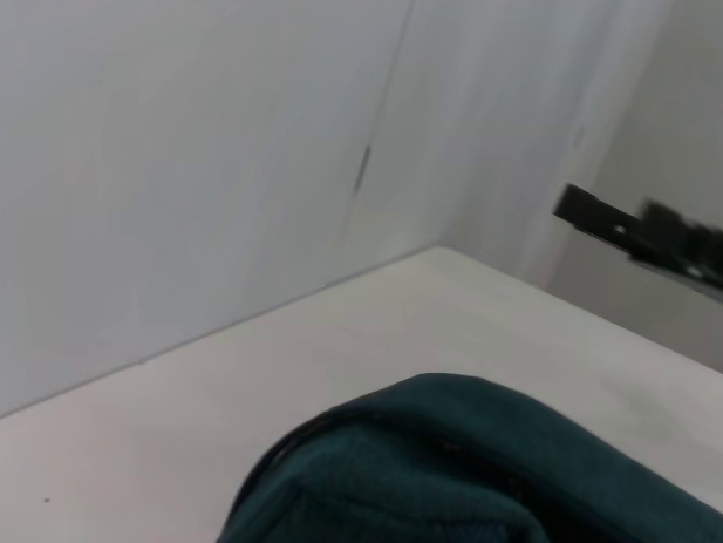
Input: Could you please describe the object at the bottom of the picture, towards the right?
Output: It is a dark teal fabric item with a darker band along it.
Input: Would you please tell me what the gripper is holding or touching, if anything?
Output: The visible part of the gripper doesn't appear to be holding or touching anything.
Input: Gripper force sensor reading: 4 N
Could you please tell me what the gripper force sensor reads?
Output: 4 N
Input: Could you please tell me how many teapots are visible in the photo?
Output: There are no teapots visible in the photo.
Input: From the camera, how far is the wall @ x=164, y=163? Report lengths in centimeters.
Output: 42 cm
